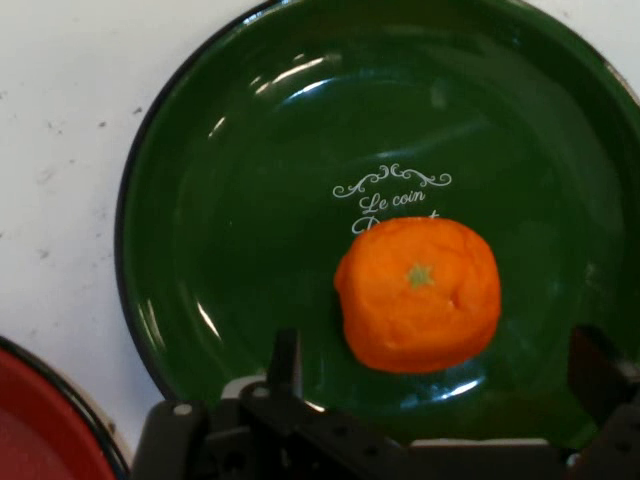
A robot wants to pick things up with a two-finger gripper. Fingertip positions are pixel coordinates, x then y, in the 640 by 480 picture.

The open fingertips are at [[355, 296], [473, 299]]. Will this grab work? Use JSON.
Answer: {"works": false, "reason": "too_narrow"}

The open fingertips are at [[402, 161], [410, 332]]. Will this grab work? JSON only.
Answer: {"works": false, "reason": "finger_hits_object"}

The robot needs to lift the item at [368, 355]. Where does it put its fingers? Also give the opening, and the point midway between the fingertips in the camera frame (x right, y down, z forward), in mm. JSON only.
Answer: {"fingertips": [[317, 303], [513, 297]], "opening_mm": 78, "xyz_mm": [38, 25, 243]}

